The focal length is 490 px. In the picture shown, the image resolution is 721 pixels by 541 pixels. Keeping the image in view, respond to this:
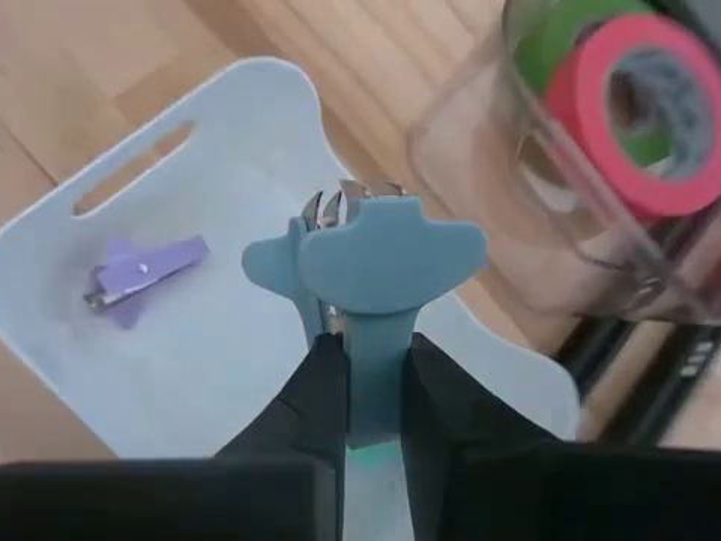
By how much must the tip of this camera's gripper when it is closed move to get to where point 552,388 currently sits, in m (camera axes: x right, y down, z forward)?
(0.078, 0.030, 0.100)

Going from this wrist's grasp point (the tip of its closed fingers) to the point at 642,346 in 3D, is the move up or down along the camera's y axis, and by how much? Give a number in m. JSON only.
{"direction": "down", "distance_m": 0.028}

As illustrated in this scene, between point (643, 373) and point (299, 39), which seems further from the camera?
point (643, 373)

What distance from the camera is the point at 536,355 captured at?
21.4 cm

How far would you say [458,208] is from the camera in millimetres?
297

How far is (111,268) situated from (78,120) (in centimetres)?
9.5

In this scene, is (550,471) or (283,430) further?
(283,430)

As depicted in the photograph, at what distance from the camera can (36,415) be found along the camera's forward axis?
0.664 ft

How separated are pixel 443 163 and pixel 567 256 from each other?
0.101 metres

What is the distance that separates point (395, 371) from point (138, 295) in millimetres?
169

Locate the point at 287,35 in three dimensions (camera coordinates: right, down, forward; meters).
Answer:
(-0.042, -0.134, 0.277)

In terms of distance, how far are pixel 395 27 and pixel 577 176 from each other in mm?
165

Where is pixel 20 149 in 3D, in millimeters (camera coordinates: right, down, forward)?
(-161, -57, 217)

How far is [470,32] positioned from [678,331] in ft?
0.768

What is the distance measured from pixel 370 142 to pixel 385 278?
208mm

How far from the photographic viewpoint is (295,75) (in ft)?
0.613

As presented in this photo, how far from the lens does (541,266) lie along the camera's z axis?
1.024 feet

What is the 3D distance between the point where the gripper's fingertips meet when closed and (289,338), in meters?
0.140

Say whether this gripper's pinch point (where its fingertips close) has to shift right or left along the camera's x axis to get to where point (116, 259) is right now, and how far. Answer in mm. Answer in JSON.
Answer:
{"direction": "left", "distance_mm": 97}

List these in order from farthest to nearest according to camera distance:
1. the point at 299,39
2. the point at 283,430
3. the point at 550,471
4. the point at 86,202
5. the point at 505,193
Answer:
the point at 505,193
the point at 299,39
the point at 86,202
the point at 283,430
the point at 550,471

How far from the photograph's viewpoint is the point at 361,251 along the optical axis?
0.089m

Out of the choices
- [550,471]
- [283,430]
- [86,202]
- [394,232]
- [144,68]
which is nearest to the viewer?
[550,471]

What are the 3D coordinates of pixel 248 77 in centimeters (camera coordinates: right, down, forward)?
(-4.3, -7.4, 18.3)

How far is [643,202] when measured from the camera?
28.4cm

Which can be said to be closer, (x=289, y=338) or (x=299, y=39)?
(x=289, y=338)

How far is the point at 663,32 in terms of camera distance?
0.307 m

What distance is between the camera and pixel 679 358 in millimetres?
316
